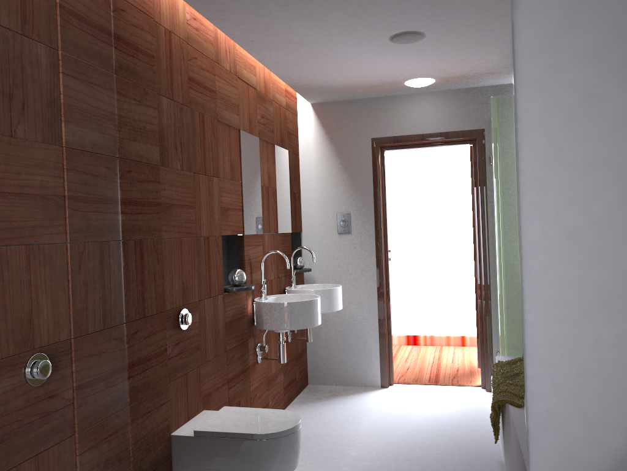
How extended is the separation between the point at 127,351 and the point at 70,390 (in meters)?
0.32

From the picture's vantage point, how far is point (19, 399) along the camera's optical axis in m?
1.58

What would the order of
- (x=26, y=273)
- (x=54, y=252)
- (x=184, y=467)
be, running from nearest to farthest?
(x=26, y=273)
(x=54, y=252)
(x=184, y=467)

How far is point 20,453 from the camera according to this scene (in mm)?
1583

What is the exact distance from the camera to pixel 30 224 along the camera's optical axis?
5.41 feet

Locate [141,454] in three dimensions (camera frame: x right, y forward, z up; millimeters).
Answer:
(-661, 2081, -837)

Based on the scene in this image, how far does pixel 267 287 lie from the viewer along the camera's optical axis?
1.93 m

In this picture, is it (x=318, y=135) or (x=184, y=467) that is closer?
(x=318, y=135)

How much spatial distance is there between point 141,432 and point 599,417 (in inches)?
63.2

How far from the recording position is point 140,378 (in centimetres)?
208

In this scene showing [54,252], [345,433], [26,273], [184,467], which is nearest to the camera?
[26,273]

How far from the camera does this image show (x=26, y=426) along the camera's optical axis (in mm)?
1605

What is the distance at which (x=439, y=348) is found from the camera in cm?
178

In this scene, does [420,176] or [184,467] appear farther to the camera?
[184,467]

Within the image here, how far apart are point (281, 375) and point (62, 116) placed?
115cm

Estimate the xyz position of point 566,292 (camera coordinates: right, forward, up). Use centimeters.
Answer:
(79, 170, -18)

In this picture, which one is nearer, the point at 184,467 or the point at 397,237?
the point at 397,237

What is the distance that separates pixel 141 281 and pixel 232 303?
0.38 meters

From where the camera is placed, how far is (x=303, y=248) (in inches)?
74.7

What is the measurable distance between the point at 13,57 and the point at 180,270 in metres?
0.87

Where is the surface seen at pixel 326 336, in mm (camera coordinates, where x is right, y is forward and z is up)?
(46, 1881, -351)

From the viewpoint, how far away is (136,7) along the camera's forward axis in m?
2.05

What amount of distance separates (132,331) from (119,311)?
0.32 ft
